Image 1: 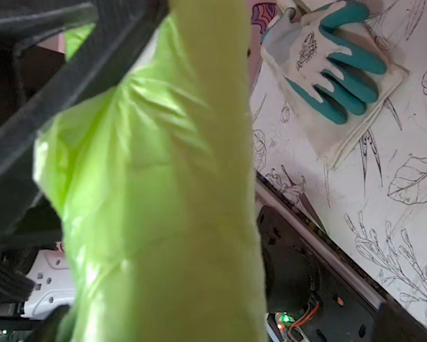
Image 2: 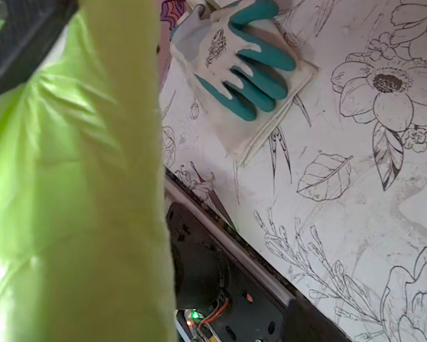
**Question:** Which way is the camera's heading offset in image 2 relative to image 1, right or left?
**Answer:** Right

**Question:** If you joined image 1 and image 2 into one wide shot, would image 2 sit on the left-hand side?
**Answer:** No

